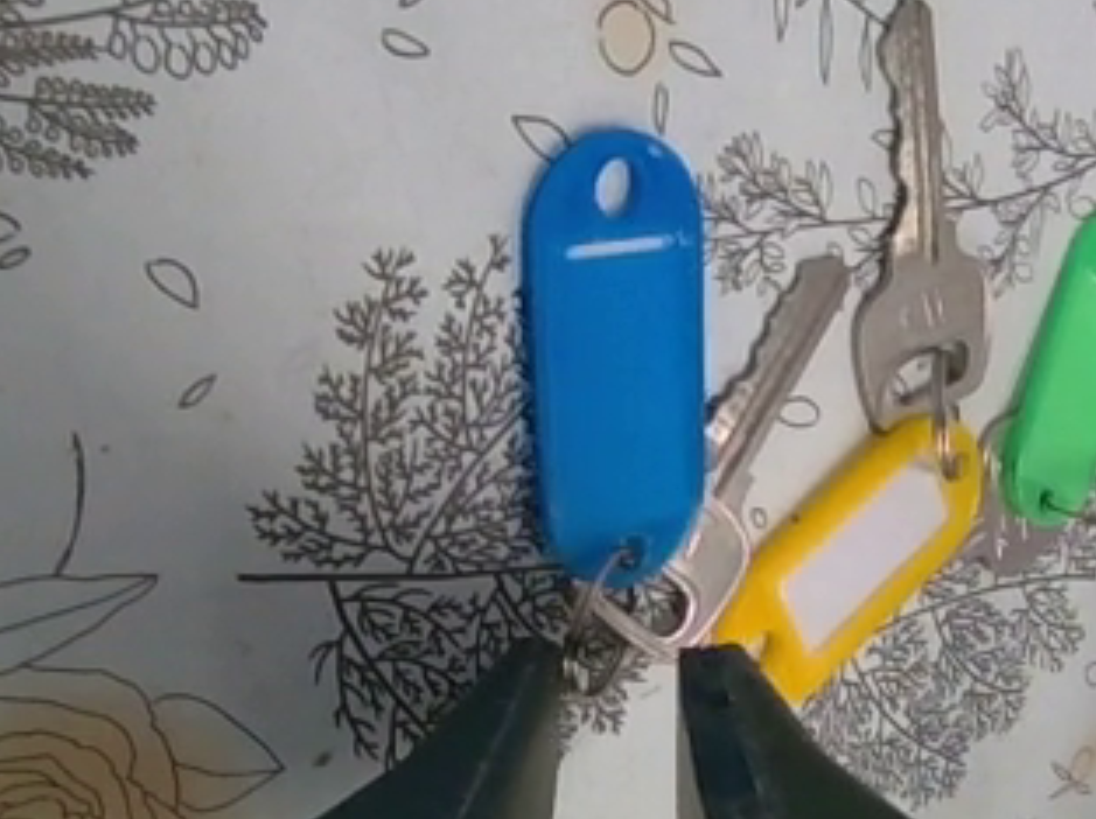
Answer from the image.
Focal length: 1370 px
Q1. Going sideways from the left border of the picture to the yellow-tagged key near (887,523), would the path cross the blue tag near (614,218)'s horizontal position?
A1. yes

Q2. Sweeping sideways from the photo's centre, which direction gets you to the edge without ever passing the yellow-tagged key near (887,523), right or left?
A2. left

